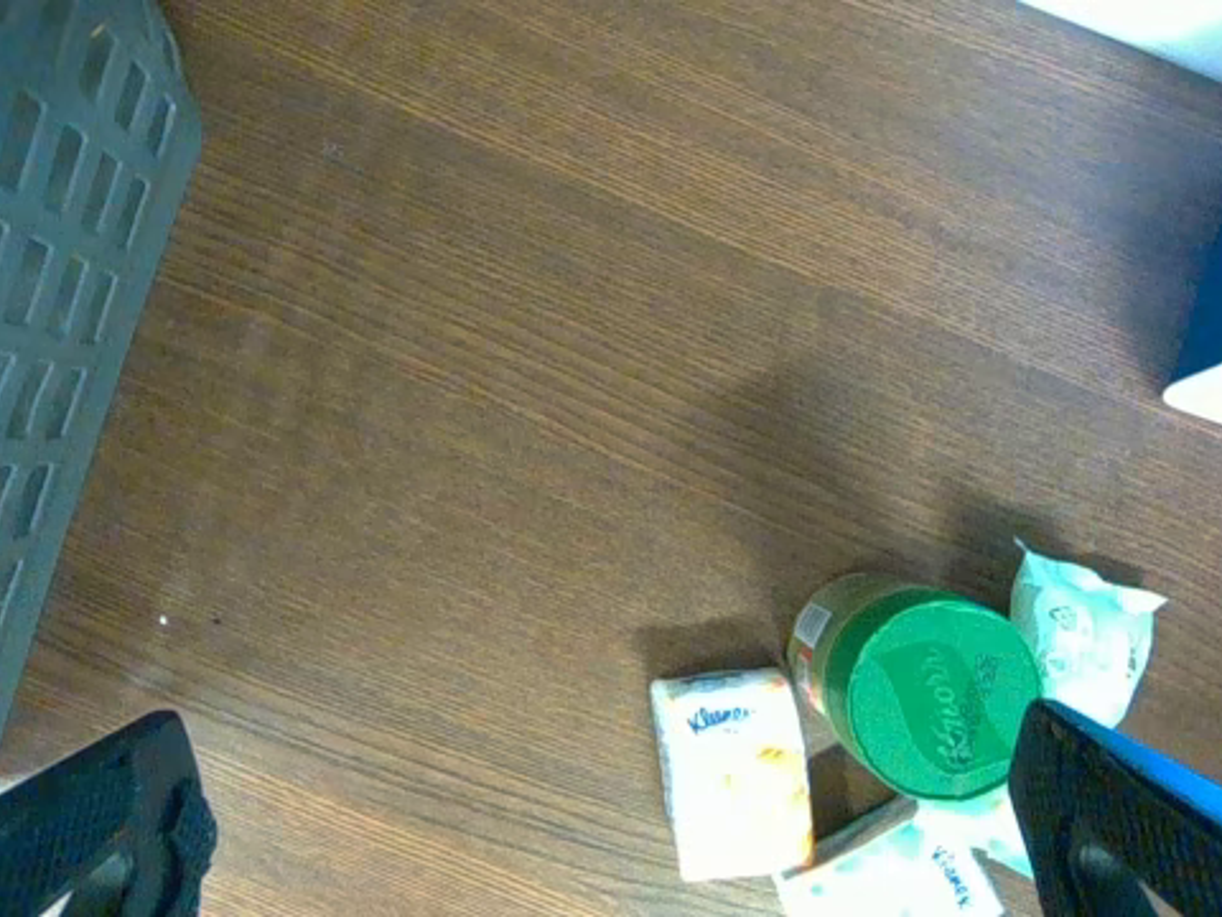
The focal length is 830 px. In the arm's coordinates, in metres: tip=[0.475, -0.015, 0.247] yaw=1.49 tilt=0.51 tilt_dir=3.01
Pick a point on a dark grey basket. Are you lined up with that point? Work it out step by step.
Dark grey basket: at (1, 126)
Spot straight below the gripper: (592, 575)
Error right in the image ≈ -0.166 m
Error up in the image ≈ 0.132 m
Image right, in the arm's axes = (cos(yaw), sin(yaw)) = (cos(1.49), sin(1.49)) = (0.081, 0.997)
Image up, in the arm's axes = (-sin(yaw), cos(yaw)) = (-0.997, 0.081)
Move = error right · image right + error up · image up = -0.166 · (0.081, 0.997) + 0.132 · (-0.997, 0.081) = (-0.145, -0.155) m
Goal = tip + move = (0.475, -0.015) + (-0.145, -0.155) = (0.330, -0.170) m
Length of the move = √((-0.145)² + (-0.155)²) = 0.212 m
Lined up (within 0.02 m)? 0.212 ≥ 0.02, so no
